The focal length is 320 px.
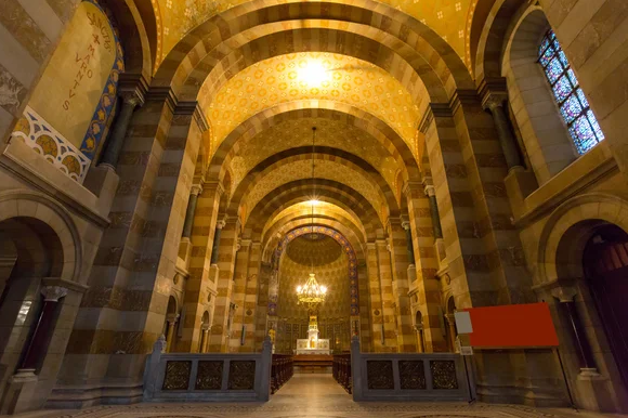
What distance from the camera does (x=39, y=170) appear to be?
4650mm

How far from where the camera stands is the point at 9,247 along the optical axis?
20.1ft

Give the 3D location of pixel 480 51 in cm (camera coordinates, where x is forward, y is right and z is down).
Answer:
(731, 384, -365)

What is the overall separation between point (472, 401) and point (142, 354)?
5758mm

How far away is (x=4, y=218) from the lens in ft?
13.8

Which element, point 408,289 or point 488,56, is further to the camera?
point 408,289

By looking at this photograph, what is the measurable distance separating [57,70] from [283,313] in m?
21.3

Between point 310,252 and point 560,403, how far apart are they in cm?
2218

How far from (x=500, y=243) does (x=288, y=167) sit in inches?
469

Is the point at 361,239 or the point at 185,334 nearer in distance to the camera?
the point at 185,334

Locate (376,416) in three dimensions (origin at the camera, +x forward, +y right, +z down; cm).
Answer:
(436, 85, 284)

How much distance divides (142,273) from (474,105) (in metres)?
7.96

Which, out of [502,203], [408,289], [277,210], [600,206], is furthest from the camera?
[277,210]

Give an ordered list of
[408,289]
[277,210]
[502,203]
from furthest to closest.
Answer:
[277,210] → [408,289] → [502,203]

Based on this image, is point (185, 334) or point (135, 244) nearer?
point (135, 244)

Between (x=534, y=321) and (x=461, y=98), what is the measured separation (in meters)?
4.94

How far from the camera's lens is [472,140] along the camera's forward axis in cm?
694

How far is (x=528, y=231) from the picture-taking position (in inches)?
229

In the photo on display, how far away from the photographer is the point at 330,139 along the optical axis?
14.5 m

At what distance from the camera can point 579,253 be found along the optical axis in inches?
201

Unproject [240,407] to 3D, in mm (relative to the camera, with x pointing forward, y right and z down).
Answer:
(5011, -1157, 3136)

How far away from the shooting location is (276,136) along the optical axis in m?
14.0

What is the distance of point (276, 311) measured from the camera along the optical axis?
2146 centimetres
